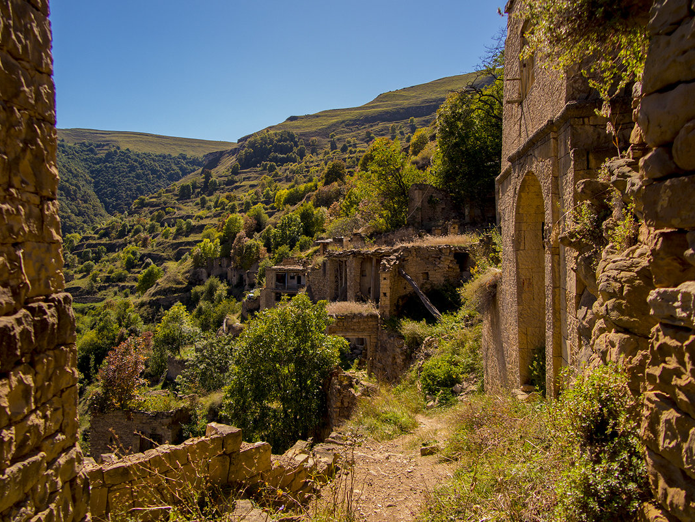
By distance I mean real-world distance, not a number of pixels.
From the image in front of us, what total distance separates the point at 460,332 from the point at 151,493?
913 centimetres

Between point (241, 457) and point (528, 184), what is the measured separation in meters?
6.88

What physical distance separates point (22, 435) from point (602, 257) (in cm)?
469

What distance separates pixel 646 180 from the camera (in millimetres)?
2399

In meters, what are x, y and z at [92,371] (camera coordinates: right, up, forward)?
(-24.55, -10.64, 40.18)

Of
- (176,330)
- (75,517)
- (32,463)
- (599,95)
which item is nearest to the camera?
(32,463)

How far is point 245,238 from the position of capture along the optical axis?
53.7 m

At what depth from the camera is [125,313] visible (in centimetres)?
5168

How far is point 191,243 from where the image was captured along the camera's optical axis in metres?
76.9

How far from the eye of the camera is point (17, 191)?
265cm

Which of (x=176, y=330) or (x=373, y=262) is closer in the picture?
(x=373, y=262)

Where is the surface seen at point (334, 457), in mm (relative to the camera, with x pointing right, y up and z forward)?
(-224, -3335, 7026)

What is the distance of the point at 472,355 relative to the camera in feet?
37.4

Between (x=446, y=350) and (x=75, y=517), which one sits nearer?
(x=75, y=517)

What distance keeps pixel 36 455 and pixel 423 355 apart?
35.8 ft

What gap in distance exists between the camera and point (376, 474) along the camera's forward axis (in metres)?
6.59

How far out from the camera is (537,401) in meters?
6.50

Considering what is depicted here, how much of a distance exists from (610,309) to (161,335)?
124ft

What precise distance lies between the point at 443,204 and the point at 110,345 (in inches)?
1511

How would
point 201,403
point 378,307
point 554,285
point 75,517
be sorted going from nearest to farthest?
point 75,517 → point 554,285 → point 378,307 → point 201,403

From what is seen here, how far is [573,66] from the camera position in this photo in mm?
5427

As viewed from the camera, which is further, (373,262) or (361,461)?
(373,262)

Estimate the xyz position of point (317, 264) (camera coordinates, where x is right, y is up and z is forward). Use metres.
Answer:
(-1.86, -0.20, 25.56)
